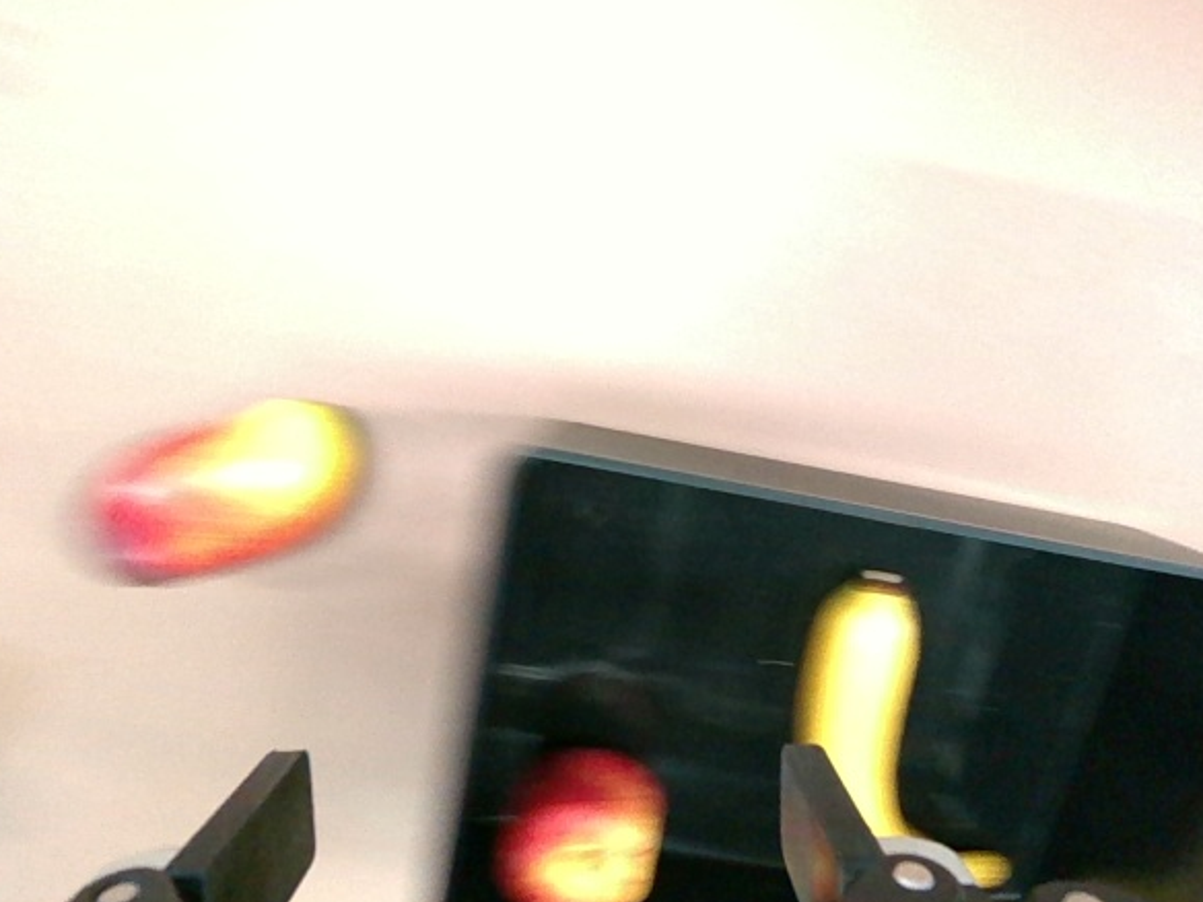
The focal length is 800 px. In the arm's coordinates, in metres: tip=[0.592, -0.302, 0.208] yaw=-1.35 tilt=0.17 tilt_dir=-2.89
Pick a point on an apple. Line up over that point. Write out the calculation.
Apple: at (579, 841)
Going straight down, the gripper lands at: (576, 474)
Gap right in the picture ≈ -0.001 m
Gap up in the picture ≈ -0.162 m
Picture right, in the arm's axes = (cos(yaw), sin(yaw)) = (cos(-1.35), sin(-1.35)) = (0.219, -0.976)
Picture up, in the arm's axes = (-sin(yaw), cos(yaw)) = (0.976, 0.219)
Move = gap right · picture right + gap up · picture up = -0.001 · (0.219, -0.976) + (-0.162) · (0.976, 0.219) = (-0.158, -0.035) m
New position = tip + move = (0.592, -0.302) + (-0.158, -0.035) = (0.434, -0.337) m
Length of the move = √((-0.158)² + (-0.035)²) = 0.162 m
Lined up already (within 0.02 m)? 0.162 ≥ 0.02, so no
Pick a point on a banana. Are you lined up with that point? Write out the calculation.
Banana: at (864, 645)
Going straight down, the gripper lands at: (576, 474)
Gap right in the picture ≈ 0.135 m
Gap up in the picture ≈ -0.082 m
Picture right, in the arm's axes = (cos(yaw), sin(yaw)) = (cos(-1.35), sin(-1.35)) = (0.219, -0.976)
Picture up, in the arm's axes = (-sin(yaw), cos(yaw)) = (0.976, 0.219)
Move = gap right · picture right + gap up · picture up = 0.135 · (0.219, -0.976) + (-0.082) · (0.976, 0.219) = (-0.050, -0.150) m
New position = tip + move = (0.592, -0.302) + (-0.050, -0.150) = (0.542, -0.452) m
Length of the move = √((-0.050)² + (-0.150)²) = 0.158 m
Lined up (within 0.02 m)? 0.158 ≥ 0.02, so no
